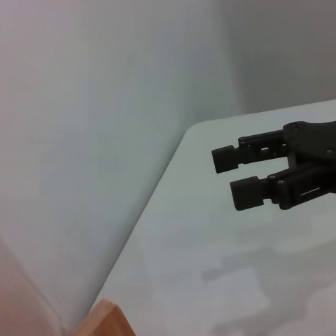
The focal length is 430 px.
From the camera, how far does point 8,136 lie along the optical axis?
41.0 centimetres

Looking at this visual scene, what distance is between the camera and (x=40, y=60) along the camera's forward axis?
0.447 metres

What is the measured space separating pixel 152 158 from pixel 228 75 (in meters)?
0.326

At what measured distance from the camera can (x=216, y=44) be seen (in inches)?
32.46

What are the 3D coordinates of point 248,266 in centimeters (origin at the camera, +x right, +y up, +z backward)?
(7.6, -9.4, -40.5)

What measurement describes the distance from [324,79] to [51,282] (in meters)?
0.631

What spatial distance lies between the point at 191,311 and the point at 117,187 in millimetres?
210

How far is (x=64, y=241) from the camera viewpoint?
0.464 metres

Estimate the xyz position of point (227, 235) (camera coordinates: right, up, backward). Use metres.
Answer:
(0.063, -0.071, -0.453)

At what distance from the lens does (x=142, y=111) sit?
0.606 meters

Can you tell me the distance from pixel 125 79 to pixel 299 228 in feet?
0.987

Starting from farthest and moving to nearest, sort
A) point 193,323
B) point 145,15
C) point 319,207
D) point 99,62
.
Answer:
point 145,15 > point 99,62 > point 319,207 > point 193,323

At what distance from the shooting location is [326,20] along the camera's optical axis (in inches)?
29.73

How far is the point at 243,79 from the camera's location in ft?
2.836

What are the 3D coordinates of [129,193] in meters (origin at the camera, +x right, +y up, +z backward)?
(-0.052, -0.034, -0.568)

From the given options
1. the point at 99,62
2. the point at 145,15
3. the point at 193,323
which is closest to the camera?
the point at 193,323

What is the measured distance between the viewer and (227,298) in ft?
1.255

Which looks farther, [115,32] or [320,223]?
[115,32]

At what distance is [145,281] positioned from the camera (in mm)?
447

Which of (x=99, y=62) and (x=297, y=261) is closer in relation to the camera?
(x=297, y=261)

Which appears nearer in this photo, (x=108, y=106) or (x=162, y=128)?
(x=108, y=106)

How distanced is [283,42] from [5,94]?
56.3 cm

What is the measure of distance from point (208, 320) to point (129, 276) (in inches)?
4.79
